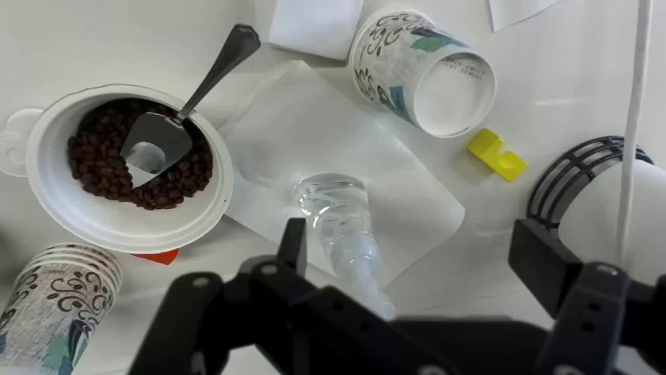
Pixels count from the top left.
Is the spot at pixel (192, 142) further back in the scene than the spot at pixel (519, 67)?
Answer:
no
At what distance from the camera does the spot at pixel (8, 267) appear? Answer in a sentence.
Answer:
The camera is separated from the spot at pixel (8, 267) by 15.5 inches.
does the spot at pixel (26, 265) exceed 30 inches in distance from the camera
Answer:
no
